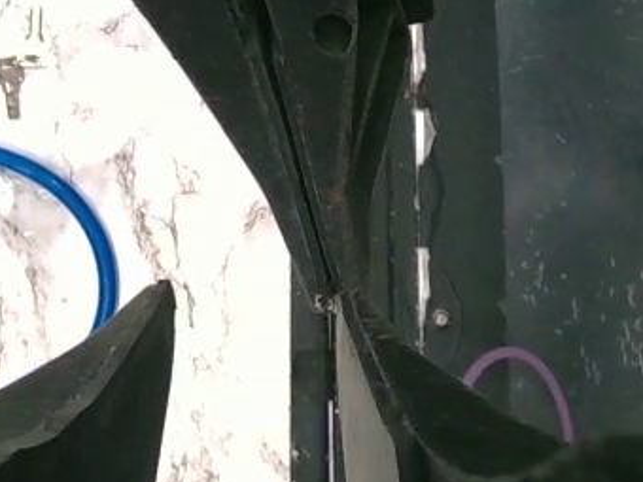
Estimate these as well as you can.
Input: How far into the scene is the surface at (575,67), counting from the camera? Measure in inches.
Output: 21.2 in
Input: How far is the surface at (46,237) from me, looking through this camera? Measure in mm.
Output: 480 mm
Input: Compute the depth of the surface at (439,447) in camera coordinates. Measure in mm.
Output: 75 mm
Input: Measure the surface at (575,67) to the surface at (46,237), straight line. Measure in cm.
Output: 39.0 cm
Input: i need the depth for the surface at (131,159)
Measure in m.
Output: 0.489 m
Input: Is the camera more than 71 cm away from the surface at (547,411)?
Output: No
